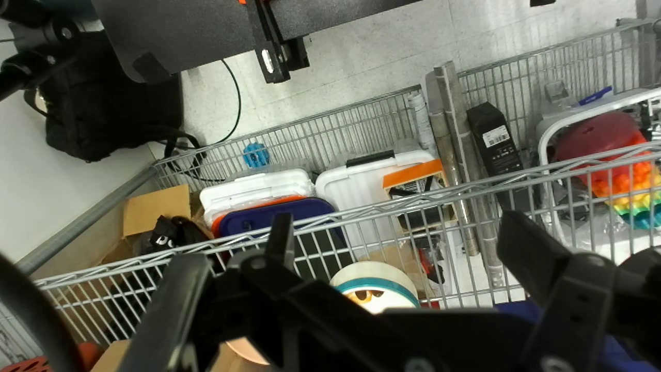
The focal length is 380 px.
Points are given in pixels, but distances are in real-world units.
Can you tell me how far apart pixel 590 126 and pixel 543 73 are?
8.90 inches

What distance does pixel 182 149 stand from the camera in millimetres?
1244

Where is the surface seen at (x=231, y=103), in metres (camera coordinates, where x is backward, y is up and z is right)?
(-1.195, 0.261, -0.310)

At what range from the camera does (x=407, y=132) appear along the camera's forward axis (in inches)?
42.19

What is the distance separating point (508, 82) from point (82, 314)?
1114 millimetres

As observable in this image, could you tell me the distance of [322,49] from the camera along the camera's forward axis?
1.09 m

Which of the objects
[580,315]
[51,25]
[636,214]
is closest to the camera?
[580,315]

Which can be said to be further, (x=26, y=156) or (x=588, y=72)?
(x=588, y=72)

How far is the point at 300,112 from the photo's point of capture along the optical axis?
3.863ft

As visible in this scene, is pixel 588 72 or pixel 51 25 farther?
pixel 588 72

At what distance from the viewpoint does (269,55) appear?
1.060 ft

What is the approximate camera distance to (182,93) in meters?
1.19

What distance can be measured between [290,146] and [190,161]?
363mm

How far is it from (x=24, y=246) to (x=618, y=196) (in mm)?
1206

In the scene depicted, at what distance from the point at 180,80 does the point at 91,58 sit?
1.175ft

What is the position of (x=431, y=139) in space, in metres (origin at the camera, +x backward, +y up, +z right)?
(-0.949, 0.118, 0.254)

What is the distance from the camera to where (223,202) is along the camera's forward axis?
96.3 centimetres

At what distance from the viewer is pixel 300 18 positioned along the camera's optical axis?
1.136 feet

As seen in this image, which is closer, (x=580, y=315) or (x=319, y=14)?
(x=580, y=315)

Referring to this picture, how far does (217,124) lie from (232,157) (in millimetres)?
117

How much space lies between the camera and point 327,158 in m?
1.16

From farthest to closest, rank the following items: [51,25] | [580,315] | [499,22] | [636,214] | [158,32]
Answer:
[499,22] → [636,214] → [158,32] → [51,25] → [580,315]

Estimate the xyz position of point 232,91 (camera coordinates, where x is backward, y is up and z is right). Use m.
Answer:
(-1.179, 0.294, -0.302)
